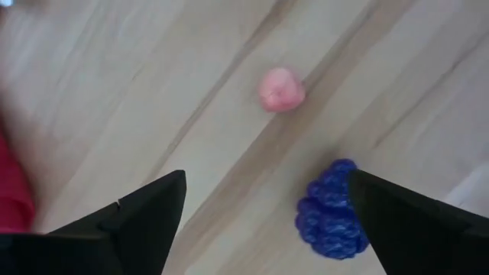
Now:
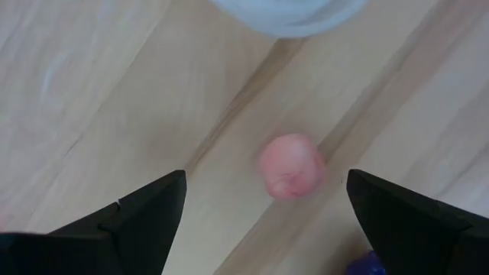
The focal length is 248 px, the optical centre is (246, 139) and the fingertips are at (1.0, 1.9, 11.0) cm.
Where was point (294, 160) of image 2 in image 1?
[281, 79]
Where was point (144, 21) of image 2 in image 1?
out of view
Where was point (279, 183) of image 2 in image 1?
[270, 96]
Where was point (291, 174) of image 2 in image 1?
[278, 89]
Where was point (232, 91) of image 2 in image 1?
[242, 39]
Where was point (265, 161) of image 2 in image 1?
[262, 84]
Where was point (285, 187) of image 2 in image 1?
[275, 98]
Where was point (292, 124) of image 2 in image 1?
[286, 60]
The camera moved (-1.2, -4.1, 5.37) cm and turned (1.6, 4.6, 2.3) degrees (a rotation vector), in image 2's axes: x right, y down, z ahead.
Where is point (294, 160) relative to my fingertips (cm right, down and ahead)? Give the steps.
Match in image 1: (281, 79)
Lens distortion: small
Corrected for the turn = (281, 79) rotated by (-1.6, -4.6, -2.3) degrees = (258, 86)
Disparity in y = 86 - 160 = -74 px
Pixels from centre = 86 - 139 = -53 px
Depth = (focal length × move down - pixels from centre × move ahead) / disparity = (248 × (-4.1) - (-53) × 5.37) / (-74) = (-1016.8 - (-284.61)) / (-74) = -732.19 / (-74) = 9.9 cm
Right of the camera = (x - centre x) × depth / focal length = (294 - 246) × 9.9 / 248 = 1.9 cm
Down from the camera = (y - centre y) × depth / focal length = (160 - 139) × 9.9 / 248 = 0.8 cm
From the fingertips = (right, down, depth) - fingertips = (1.9, 0.8, 9.9) - (1.0, 1.9, 11.0) = (0.9, -1.1, -1.1) cm
Between the fingers? maybe
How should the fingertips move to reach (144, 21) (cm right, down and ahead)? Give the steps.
Match in image 1: out of view, so can't triangulate
Depth ≈ 10.7 cm
Right of the camera = (x - centre x) × depth / focal length = (144 - 246) × 10.7 / 248 = -4.4 cm
Down from the camera = (y - centre y) × depth / focal length = (21 - 139) × 10.7 / 248 = -5.1 cm
From the fingertips = (right, down, depth) - fingertips = (-4.4, -5.1, 10.7) - (1.0, 1.9, 11.0) = (-5.4, -7.0, -0.3) cm
Between the fingers? no
